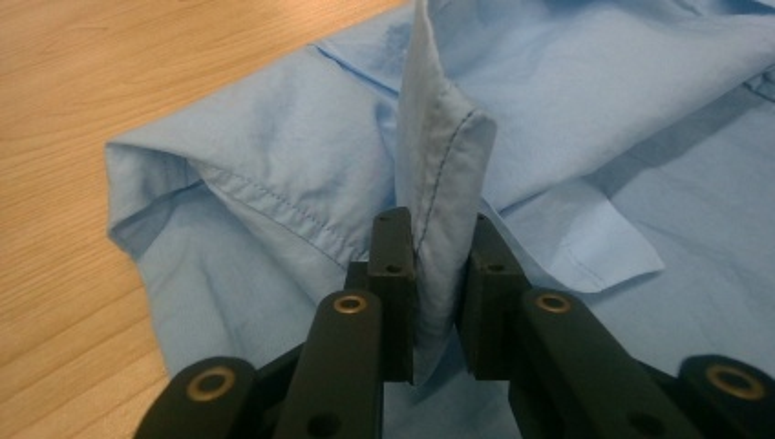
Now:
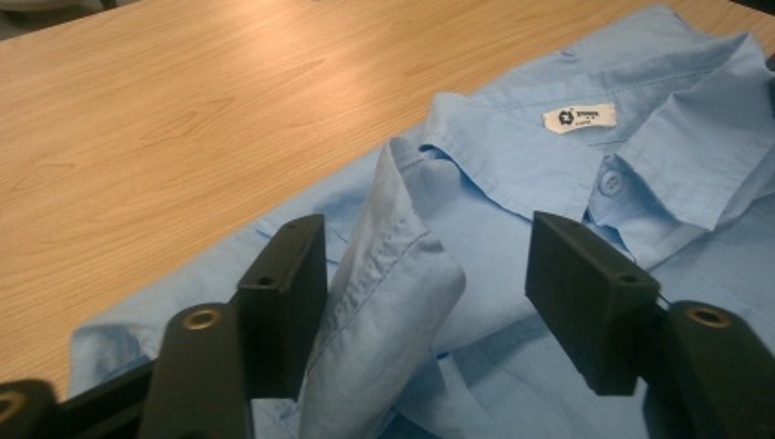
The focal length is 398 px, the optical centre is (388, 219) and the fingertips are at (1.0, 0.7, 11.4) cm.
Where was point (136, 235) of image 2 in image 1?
[178, 95]
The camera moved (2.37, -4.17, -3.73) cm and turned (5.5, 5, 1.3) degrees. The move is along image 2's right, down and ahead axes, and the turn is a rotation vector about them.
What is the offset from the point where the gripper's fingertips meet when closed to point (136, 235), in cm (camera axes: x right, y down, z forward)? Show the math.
Match in image 1: (178, 95)
Lens distortion: small
With the camera's turn undone = (178, 95) rotated by (-5.5, -5, -1.3) degrees = (135, 136)
Disparity in y = 136 - 235 = -99 px
Pixels from centre = 136 - 219 = -83 px
Depth = (focal length * move down - pixels from centre * move ahead) / disparity = (398 * (-4.17) - (-83) * (-3.73)) / (-99) = (-1659.66 - 309.59) / (-99) = -1969.25 / (-99) = 19.9 cm
Right of the camera = (x - centre x) * depth / focal length = (136 - 388) * 19.9 / 398 = -12.6 cm
Down from the camera = (y - centre y) * depth / focal length = (235 - 219) * 19.9 / 398 = 0.8 cm
From the fingertips = (right, down, depth) - fingertips = (-12.6, 0.8, 19.9) - (1.0, 0.7, 11.4) = (-13.6, 0.1, 8.5) cm
Between the fingers? no
